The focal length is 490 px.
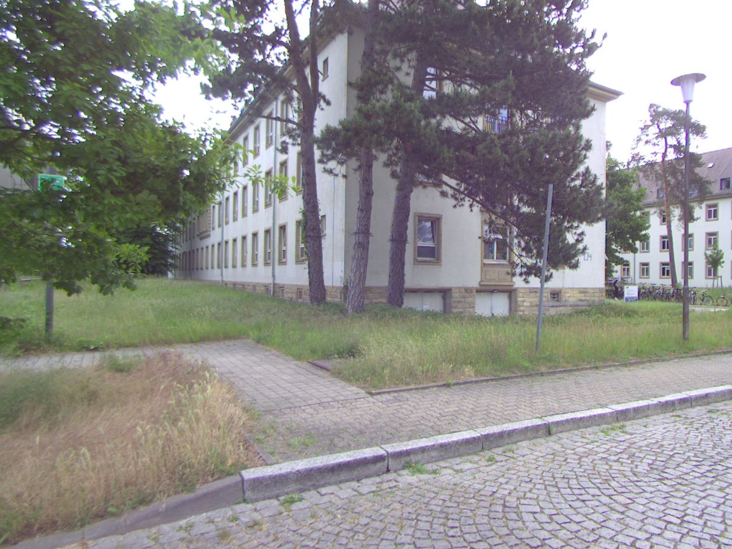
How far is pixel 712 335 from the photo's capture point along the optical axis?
1026 cm

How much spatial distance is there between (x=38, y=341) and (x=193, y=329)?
2702 mm

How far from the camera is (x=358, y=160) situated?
582 inches

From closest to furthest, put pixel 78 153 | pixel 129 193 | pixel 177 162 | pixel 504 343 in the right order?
pixel 78 153, pixel 177 162, pixel 129 193, pixel 504 343

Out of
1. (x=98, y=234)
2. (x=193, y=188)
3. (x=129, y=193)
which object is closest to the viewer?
(x=193, y=188)

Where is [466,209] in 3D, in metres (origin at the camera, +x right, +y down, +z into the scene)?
(4.88, -2.99, 23.29)

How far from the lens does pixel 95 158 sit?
4.81 meters

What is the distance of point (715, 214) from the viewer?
58.1m

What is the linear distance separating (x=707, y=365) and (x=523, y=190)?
777 cm

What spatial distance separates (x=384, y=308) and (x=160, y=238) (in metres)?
40.5

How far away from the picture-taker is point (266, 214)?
30203mm

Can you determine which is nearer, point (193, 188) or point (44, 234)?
point (193, 188)

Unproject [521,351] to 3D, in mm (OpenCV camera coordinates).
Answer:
(2569, 1208, 7914)

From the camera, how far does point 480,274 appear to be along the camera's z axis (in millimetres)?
23688

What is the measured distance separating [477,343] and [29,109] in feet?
20.3

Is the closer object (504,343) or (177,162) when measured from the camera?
(177,162)

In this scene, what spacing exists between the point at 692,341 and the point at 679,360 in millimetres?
1990

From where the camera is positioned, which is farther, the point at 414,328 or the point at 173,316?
the point at 173,316

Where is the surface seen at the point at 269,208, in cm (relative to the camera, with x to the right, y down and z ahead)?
(-571, -378, 2956)

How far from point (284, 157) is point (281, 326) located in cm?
1797

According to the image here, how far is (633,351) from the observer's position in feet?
27.9

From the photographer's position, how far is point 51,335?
9.85m

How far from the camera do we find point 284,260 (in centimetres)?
2693
